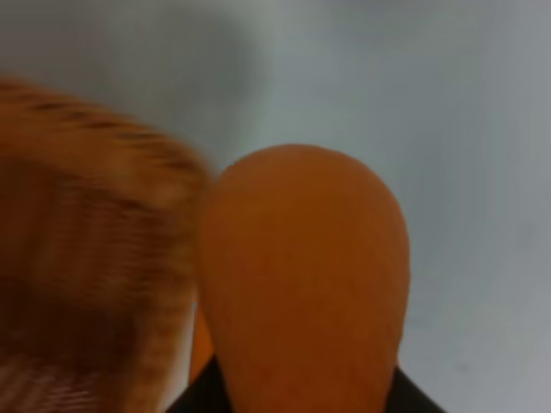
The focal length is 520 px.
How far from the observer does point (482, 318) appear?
324mm

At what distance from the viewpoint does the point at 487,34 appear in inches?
12.69

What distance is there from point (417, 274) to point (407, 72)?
125 mm

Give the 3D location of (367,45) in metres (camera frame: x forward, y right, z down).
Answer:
(0.321, 0.058, -0.101)

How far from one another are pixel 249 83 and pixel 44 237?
15.4 centimetres

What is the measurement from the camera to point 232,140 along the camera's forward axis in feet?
1.053

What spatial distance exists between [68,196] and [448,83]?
0.239 metres

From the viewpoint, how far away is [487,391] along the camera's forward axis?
12.77 inches

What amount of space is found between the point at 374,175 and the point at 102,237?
0.168m

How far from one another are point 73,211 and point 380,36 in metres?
0.213

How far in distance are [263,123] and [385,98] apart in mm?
77

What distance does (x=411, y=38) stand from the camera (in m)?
0.322

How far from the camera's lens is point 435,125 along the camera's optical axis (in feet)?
1.057

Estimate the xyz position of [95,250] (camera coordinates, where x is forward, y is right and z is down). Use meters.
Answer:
(0.311, -0.106, 0.024)

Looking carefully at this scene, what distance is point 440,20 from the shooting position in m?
0.322

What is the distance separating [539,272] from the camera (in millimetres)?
323

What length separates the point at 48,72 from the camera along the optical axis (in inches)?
12.58

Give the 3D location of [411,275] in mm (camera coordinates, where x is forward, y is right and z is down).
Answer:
(323, 86, 41)
